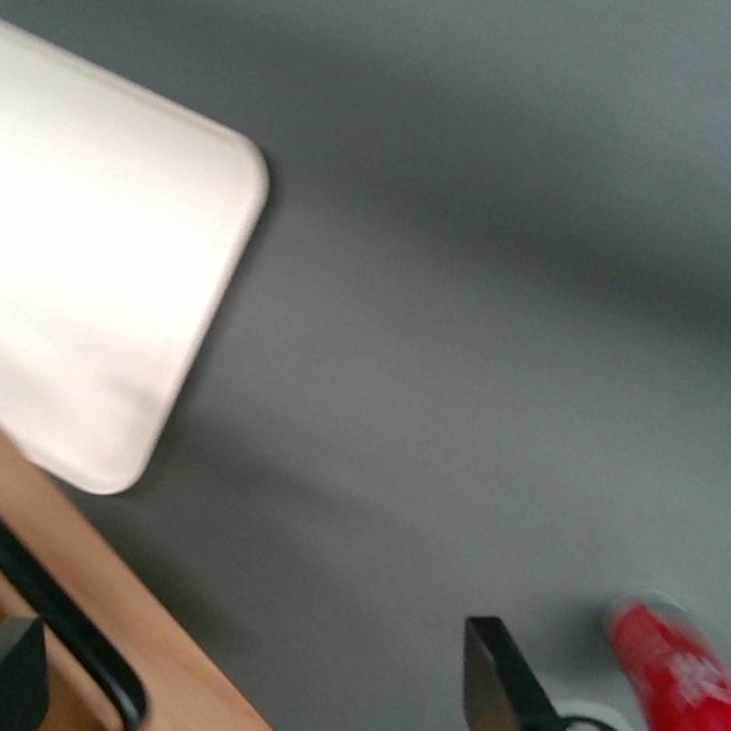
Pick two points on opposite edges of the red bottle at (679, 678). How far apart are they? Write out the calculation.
Physical size ≈ 5.0 cm
Endpoints: (637, 697), (720, 660)
Size in the image = √((720 − 637)² + (697 − 660)²) = 91 px
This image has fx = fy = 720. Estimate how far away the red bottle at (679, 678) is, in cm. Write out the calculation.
Depth = focal length × physical size ÷ size in the image = 720 × 5.0 ÷ 91 = 39.6 cm
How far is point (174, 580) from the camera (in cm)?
51.8
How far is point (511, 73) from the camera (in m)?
0.425
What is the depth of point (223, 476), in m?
0.499
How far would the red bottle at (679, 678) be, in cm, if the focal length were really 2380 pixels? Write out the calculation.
Depth = focal length × physical size ÷ size in the image = 2380 × 5.0 ÷ 91 = 130.8 cm
